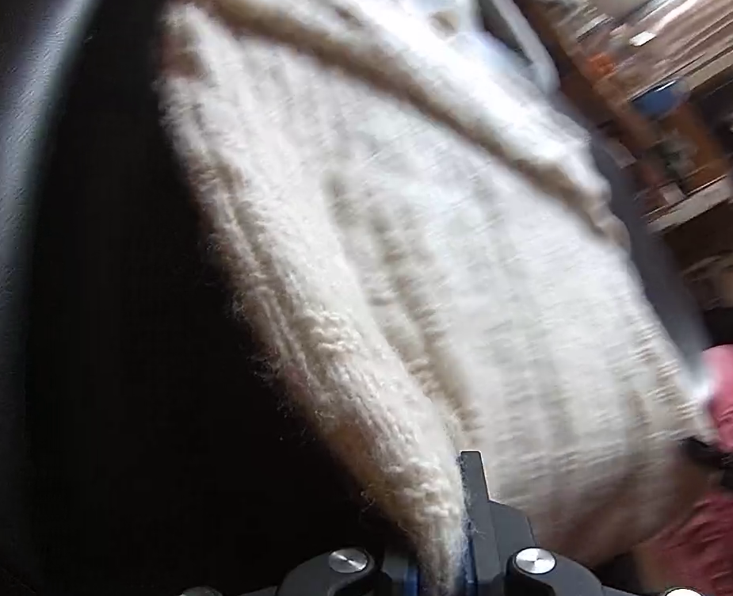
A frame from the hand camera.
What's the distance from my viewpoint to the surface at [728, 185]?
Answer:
183.8 cm
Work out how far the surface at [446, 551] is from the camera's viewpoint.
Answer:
8.8 cm
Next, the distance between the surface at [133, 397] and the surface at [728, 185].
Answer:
255.3 cm
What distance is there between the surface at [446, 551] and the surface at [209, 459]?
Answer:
8.1 cm
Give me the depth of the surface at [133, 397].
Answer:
13.6 cm
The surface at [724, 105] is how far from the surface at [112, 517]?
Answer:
275.6 cm
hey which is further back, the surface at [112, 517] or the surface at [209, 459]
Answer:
The surface at [209, 459]
